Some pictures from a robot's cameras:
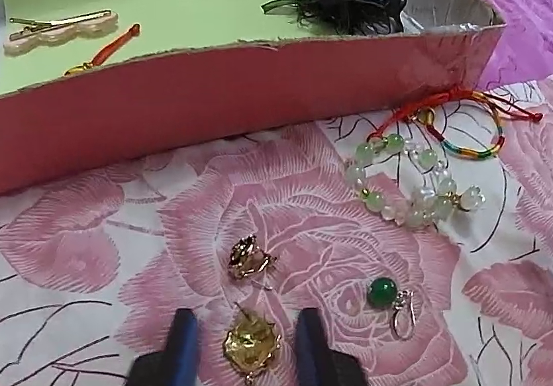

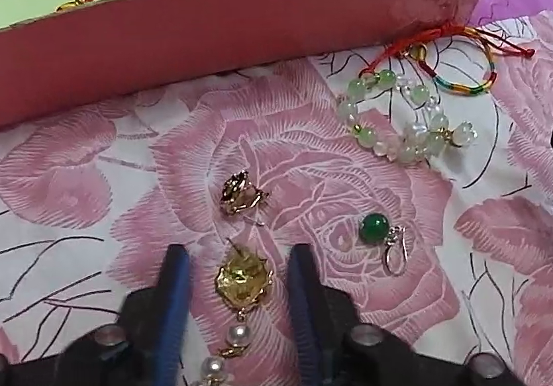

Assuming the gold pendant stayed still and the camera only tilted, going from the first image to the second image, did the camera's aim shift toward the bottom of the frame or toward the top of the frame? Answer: toward the bottom of the frame
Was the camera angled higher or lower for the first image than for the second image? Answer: higher
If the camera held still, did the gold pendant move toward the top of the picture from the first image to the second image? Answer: yes
